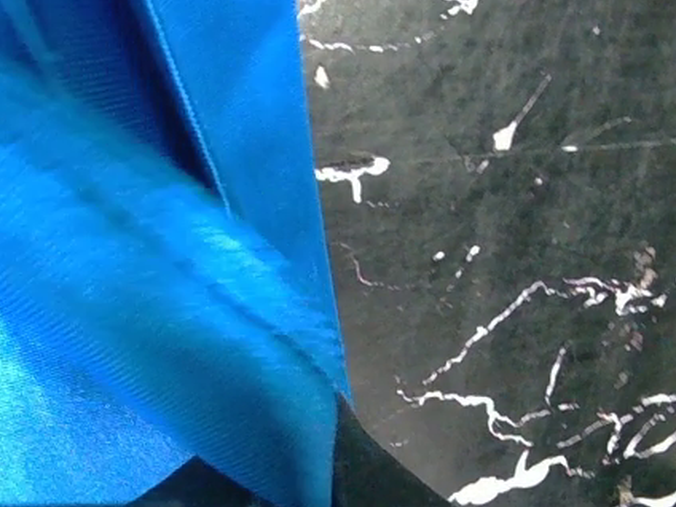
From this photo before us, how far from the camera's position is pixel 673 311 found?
0.187 meters

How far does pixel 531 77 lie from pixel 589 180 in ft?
0.100

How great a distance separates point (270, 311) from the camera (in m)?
0.124

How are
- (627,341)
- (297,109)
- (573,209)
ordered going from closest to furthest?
(297,109), (573,209), (627,341)

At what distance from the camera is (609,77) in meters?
0.152

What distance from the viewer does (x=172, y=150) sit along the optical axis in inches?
4.59

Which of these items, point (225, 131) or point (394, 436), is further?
point (394, 436)

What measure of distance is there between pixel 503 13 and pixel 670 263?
3.33 inches

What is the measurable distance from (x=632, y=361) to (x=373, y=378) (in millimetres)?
78

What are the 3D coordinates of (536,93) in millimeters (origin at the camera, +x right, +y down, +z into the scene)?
(41, -33, 146)

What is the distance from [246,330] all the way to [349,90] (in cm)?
4.9

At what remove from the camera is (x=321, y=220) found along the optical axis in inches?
5.42

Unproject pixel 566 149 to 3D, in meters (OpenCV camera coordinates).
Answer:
(0.050, -0.023, 0.154)

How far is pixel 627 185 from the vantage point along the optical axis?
0.165 m

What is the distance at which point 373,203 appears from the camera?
141 mm

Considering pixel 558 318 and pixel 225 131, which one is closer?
pixel 225 131

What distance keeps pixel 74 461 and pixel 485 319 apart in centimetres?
9.6

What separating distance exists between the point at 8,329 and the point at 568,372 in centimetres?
13.6

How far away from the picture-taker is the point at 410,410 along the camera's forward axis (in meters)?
0.166

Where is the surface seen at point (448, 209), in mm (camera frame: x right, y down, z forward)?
(23, -9, 149)

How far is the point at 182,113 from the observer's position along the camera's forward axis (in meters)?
0.114

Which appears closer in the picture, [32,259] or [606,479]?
[32,259]

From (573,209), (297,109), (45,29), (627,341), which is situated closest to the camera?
(45,29)
